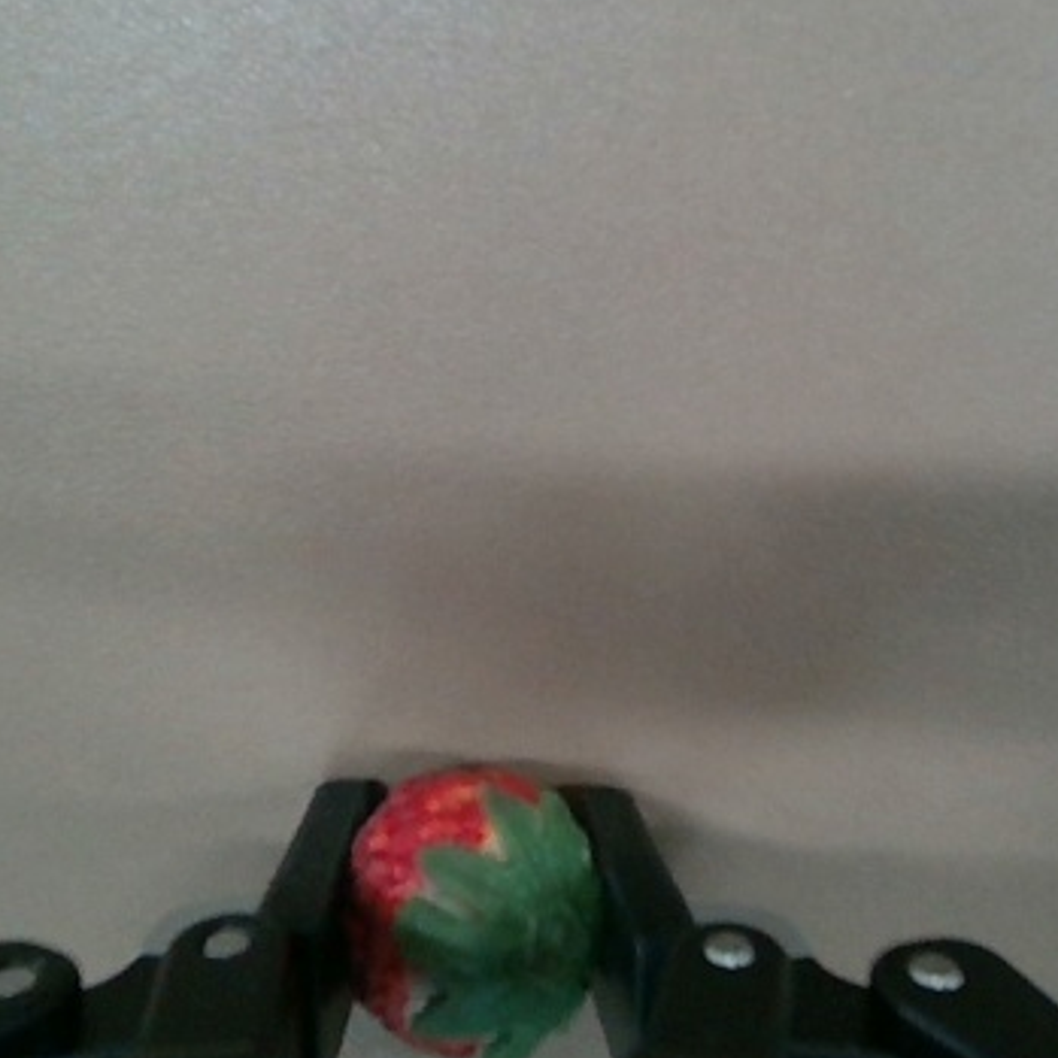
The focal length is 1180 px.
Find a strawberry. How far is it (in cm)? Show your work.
Pixel: (474, 907)
Edges: (469, 1055), (480, 767)
Span in pixels = √((480 - 469)² + (1055 - 767)²) = 288 px
Physical span ≈ 3.2 cm
Distance from the camera = focal length · physical span / span in pixels = 1180 · 3.2 / 288 = 13.1 cm
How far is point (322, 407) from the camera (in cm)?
14.5
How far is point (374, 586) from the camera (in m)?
0.147
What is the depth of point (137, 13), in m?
0.139
